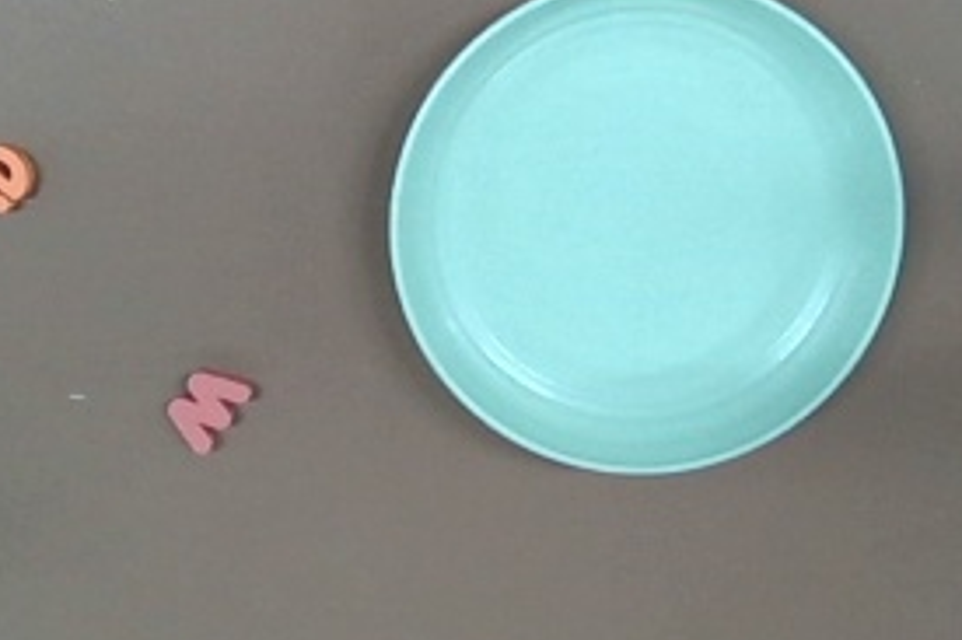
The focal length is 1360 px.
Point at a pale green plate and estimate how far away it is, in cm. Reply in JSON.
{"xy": [645, 218], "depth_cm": 54.2}
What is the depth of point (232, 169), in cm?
53.9
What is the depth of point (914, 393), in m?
0.57
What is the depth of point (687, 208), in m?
0.54
